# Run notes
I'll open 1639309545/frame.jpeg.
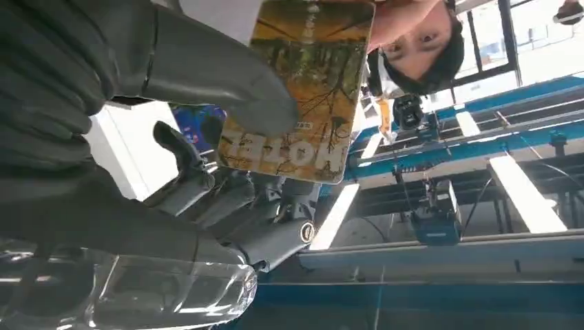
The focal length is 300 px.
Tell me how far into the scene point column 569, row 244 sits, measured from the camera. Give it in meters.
1.8 m
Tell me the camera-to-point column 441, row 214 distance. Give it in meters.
1.9 m
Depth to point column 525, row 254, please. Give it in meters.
1.9 m
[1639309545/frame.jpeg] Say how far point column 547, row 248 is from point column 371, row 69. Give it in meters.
1.6 m
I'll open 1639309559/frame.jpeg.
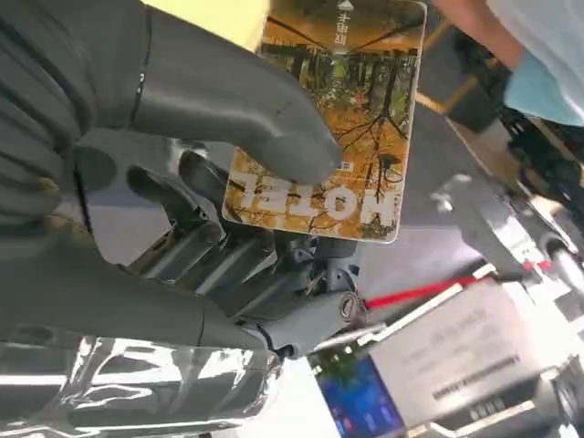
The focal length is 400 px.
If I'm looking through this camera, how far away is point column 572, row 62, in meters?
0.6 m
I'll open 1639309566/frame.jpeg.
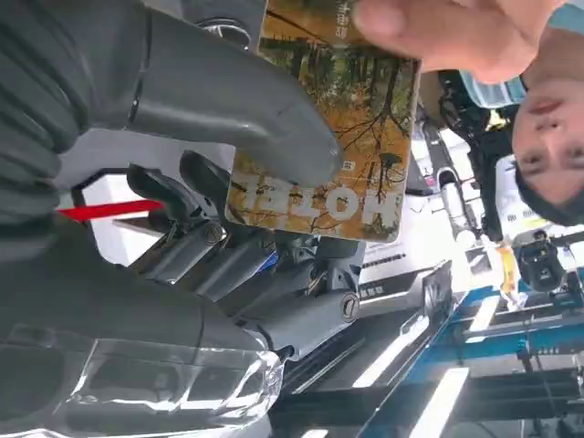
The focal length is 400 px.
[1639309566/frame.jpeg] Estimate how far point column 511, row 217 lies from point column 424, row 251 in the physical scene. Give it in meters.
6.2 m
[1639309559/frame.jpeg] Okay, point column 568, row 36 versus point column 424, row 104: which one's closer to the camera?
Point column 568, row 36
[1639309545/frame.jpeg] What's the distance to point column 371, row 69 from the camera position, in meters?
1.9 m
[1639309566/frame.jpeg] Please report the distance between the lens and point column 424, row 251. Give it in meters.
7.6 m
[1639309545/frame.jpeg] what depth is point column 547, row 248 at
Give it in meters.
1.8 m
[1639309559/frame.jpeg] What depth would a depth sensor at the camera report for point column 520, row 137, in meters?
1.8 m
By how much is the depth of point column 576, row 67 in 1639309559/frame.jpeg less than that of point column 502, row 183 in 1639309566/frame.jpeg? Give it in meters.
1.1 m
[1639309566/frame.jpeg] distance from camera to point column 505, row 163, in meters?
1.6 m
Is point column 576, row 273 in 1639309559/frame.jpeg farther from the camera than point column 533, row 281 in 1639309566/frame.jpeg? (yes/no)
No
